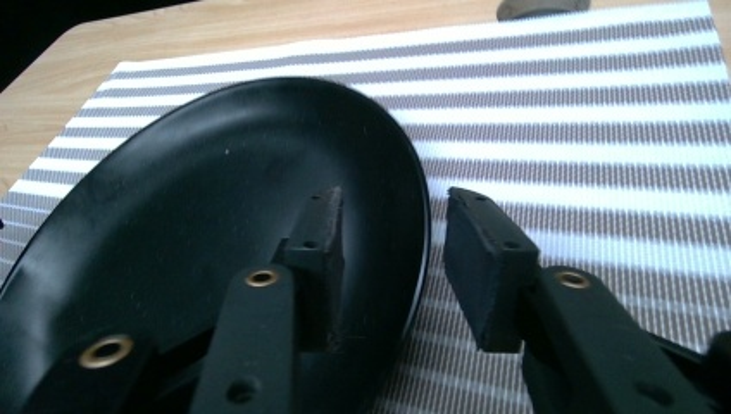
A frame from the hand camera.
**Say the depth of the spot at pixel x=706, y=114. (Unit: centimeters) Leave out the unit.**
15

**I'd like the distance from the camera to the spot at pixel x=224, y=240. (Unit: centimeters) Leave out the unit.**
18

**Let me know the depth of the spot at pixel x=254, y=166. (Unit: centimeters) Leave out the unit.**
20

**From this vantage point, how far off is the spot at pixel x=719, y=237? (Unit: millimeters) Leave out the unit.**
126

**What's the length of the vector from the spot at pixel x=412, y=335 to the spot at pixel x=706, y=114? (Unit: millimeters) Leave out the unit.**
149

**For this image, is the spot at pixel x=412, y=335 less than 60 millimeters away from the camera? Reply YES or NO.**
NO

